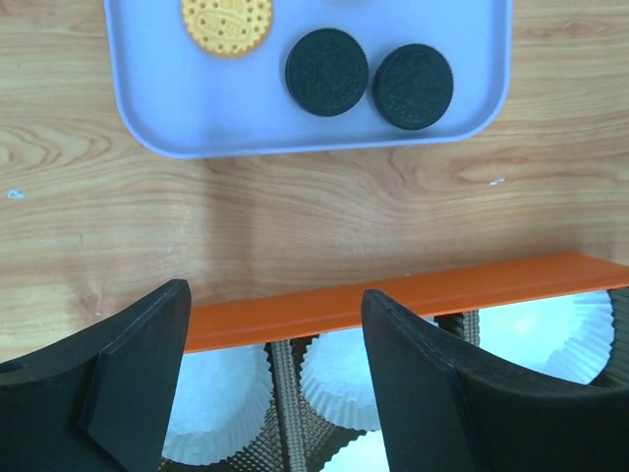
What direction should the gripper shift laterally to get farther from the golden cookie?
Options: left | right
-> right
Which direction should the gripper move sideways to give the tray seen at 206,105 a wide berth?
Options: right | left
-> right
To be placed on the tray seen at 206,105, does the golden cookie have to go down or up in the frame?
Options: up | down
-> down
